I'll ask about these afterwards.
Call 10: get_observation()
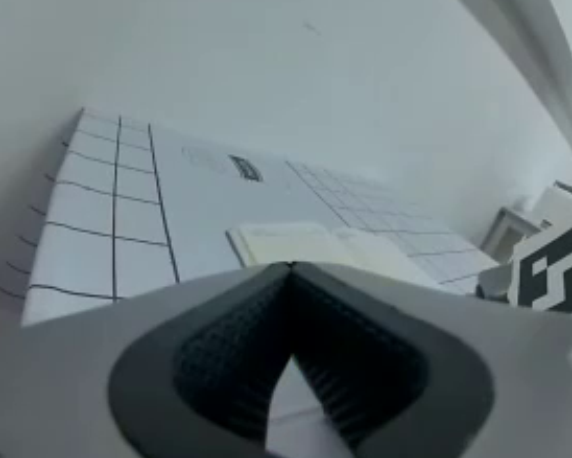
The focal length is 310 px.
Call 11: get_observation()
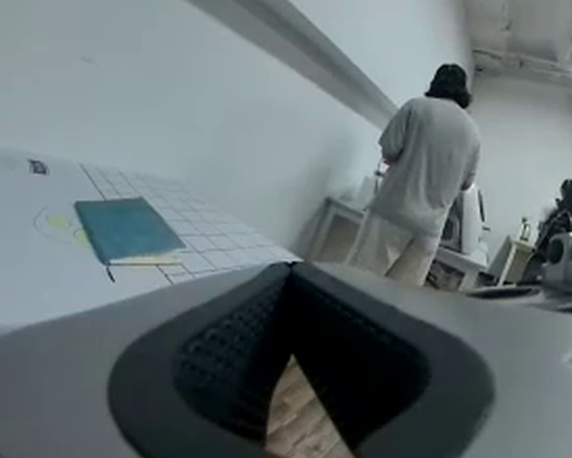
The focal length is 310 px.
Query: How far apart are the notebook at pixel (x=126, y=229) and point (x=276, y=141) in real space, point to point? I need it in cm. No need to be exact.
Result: 92
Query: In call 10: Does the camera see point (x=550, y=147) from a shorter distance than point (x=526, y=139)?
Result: No.
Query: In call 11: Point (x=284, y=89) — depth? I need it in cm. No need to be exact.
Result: 126
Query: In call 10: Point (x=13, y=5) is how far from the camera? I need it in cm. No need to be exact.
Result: 29
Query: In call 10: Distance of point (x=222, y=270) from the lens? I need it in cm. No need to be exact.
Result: 30
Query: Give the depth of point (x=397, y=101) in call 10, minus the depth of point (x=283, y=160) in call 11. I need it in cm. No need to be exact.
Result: -74
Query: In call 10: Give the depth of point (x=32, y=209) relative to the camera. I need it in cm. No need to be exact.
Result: 51
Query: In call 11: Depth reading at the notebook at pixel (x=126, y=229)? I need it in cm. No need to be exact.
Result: 59
